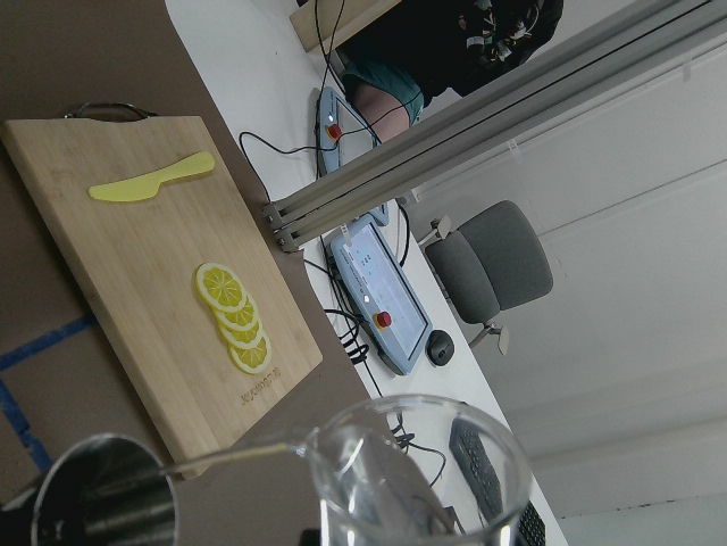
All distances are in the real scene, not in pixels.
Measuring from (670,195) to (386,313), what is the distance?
180.4cm

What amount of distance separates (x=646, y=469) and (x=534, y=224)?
1.125 m

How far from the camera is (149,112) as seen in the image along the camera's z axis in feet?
1.864

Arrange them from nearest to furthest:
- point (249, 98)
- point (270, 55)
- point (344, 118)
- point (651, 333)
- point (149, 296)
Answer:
point (149, 296) < point (249, 98) < point (270, 55) < point (344, 118) < point (651, 333)

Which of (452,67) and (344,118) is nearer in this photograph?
(344,118)

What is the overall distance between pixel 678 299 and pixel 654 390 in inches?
18.79

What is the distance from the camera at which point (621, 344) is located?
2.508 metres

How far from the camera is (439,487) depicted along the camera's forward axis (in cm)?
13.4

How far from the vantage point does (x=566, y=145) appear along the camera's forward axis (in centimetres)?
229.8

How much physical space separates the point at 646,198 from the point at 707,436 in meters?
0.992

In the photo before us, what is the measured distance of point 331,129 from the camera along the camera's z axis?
3.619 ft

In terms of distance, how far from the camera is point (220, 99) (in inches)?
34.74

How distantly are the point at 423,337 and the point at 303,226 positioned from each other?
53.9 centimetres

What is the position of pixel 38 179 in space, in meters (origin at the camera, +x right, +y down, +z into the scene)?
(-0.263, -0.074, 0.422)

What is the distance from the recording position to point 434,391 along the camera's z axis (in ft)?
3.752

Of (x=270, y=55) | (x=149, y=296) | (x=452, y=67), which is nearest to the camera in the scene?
(x=149, y=296)

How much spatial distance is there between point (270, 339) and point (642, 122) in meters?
2.130

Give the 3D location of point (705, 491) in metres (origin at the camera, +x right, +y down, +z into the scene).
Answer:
(1.231, 0.796, 1.885)

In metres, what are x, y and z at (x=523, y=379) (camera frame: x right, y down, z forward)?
(0.828, 0.566, 2.751)

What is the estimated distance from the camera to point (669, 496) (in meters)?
1.943

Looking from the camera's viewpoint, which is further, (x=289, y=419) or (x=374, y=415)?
(x=289, y=419)

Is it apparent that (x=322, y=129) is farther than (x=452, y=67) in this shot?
No

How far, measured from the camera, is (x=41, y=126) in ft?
1.443
